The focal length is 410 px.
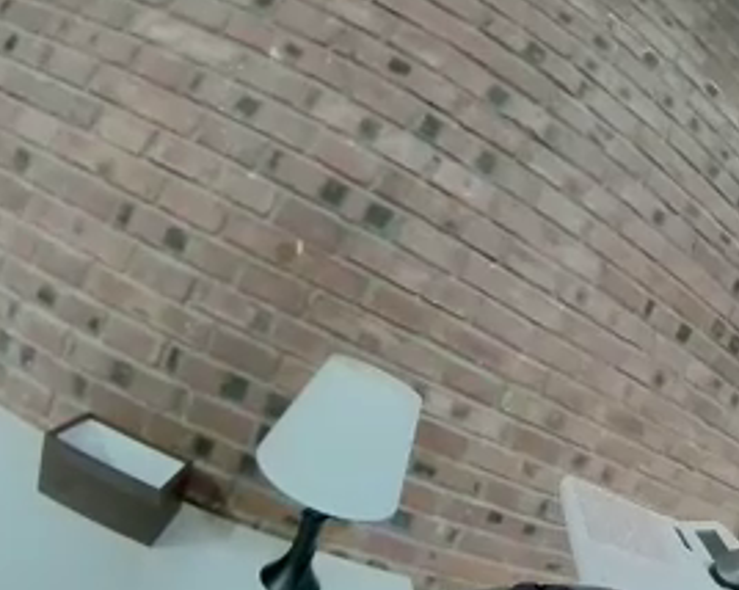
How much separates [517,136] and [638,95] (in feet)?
0.970

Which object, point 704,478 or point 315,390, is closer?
point 315,390

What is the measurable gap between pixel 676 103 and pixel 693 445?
0.789 m

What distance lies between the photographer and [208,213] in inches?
28.15

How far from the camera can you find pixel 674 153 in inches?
27.89

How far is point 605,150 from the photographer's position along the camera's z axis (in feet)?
2.328

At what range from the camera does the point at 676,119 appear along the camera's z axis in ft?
2.325

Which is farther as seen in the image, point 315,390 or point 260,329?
point 260,329

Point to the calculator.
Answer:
(632, 536)

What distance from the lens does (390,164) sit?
712 mm

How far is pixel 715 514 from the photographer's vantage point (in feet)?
2.291

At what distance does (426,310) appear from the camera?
711 millimetres

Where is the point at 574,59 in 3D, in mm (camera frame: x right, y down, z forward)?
(351, -476, 711)

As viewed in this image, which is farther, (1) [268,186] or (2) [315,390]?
(1) [268,186]

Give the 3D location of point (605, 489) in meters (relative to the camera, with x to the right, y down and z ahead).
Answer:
(0.470, 0.405, 0.703)

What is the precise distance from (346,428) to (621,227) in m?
0.621

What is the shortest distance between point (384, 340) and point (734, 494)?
0.981 metres

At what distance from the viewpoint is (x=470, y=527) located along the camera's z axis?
0.707 m
